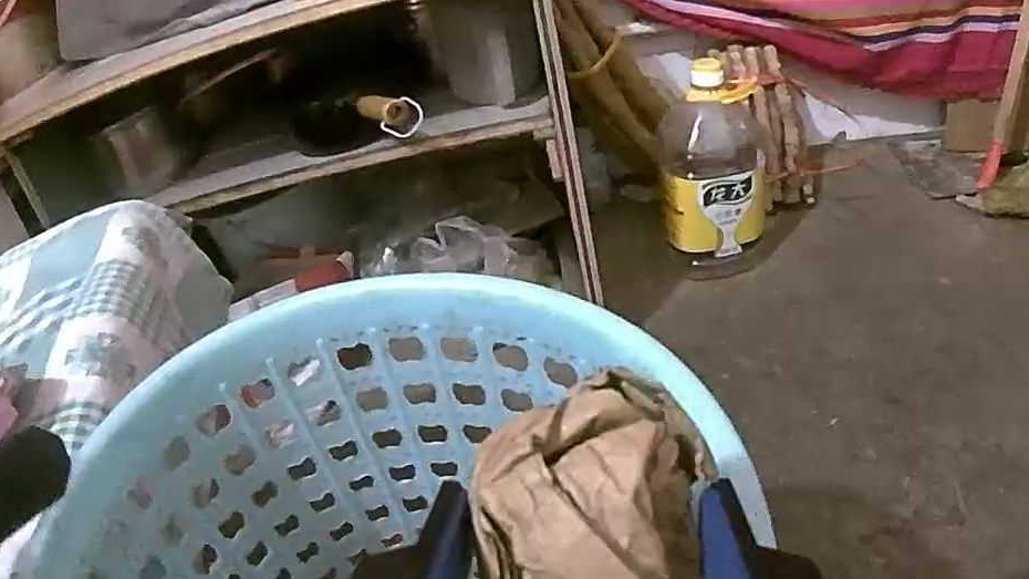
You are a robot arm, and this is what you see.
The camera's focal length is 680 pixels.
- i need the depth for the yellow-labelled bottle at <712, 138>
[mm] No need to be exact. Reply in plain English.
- Maybe 968 mm.
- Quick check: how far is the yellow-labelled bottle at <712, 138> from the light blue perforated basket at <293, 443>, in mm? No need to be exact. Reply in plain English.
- I get 818 mm.
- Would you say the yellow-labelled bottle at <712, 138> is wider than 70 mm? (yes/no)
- Yes
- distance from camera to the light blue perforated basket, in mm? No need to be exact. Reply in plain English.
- I'd say 288 mm.
